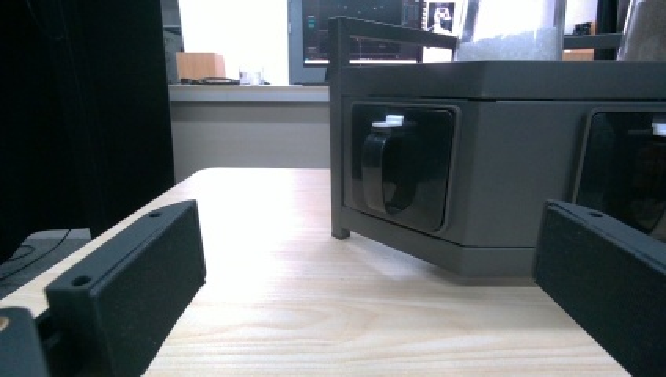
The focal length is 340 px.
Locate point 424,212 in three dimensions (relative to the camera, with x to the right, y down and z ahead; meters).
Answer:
(0.042, 0.011, 0.156)

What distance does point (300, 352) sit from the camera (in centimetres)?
11.9

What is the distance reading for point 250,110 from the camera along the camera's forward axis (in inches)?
62.64

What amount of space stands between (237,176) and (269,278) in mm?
232

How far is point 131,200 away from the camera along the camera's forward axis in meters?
1.345

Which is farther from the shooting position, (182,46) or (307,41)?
(182,46)

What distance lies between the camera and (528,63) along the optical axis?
0.427 feet

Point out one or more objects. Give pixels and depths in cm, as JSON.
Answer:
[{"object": "recessed black handle", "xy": [390, 167], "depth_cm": 15.0}]

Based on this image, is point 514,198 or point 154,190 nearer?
point 514,198

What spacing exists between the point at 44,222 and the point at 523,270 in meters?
1.616

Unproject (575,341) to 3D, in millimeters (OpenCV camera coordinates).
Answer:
(89, 56, 125)

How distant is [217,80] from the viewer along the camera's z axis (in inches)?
67.77

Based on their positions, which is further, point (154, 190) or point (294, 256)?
point (154, 190)

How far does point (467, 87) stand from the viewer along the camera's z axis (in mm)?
134

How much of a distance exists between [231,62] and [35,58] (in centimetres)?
259.9

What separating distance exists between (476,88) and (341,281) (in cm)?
10.4

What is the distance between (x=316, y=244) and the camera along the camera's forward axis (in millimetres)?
210

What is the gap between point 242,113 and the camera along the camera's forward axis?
1.594 m
